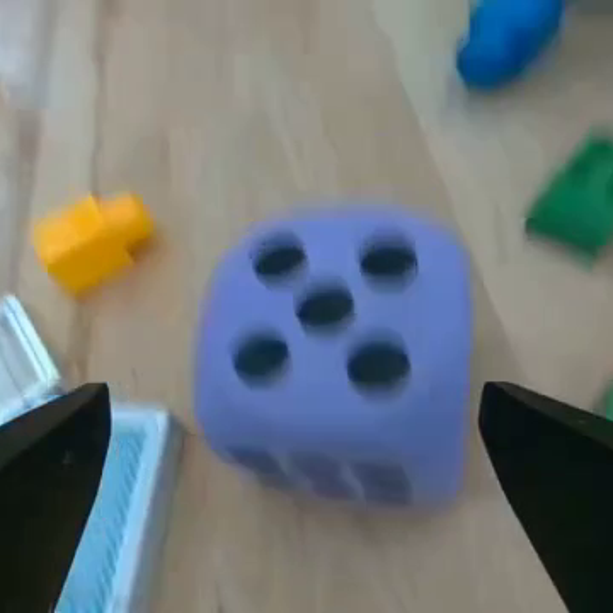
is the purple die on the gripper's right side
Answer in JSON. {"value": true}
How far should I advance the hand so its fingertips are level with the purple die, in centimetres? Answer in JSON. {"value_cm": 4}
